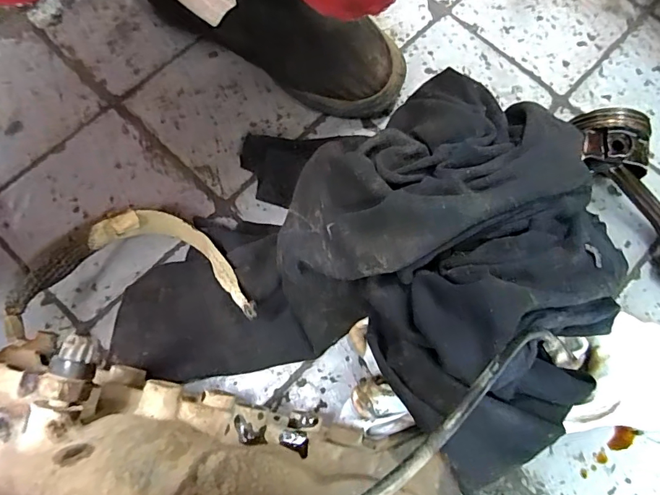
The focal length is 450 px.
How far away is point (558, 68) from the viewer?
454 mm

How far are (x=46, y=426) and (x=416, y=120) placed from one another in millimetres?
296

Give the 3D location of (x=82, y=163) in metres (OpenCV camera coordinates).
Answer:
(-0.225, -0.075, 0.447)

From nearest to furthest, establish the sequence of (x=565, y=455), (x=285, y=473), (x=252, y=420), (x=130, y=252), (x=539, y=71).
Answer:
1. (x=285, y=473)
2. (x=252, y=420)
3. (x=565, y=455)
4. (x=130, y=252)
5. (x=539, y=71)

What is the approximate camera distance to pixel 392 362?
287mm

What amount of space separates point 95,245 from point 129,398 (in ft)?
0.47

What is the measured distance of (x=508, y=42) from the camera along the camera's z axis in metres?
0.47

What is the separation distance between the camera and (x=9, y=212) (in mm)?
432

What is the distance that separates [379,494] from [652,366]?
0.30m

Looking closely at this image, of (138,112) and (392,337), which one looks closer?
(392,337)

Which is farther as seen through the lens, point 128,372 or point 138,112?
point 138,112

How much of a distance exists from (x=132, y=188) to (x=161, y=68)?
0.425 feet

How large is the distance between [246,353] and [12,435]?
6.00 inches

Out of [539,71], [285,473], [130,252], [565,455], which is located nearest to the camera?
[285,473]

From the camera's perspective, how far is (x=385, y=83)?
416 mm

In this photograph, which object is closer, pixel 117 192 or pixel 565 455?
pixel 565 455

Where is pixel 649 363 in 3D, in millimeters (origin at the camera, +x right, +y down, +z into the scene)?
(259, 94, 331)

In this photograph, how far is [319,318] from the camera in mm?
353

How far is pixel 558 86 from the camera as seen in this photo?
0.45m

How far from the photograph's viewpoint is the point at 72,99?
0.47 metres

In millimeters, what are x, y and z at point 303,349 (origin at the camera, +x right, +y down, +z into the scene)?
(-21, 84, 364)

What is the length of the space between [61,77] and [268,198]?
248mm

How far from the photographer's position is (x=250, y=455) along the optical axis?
0.27 meters
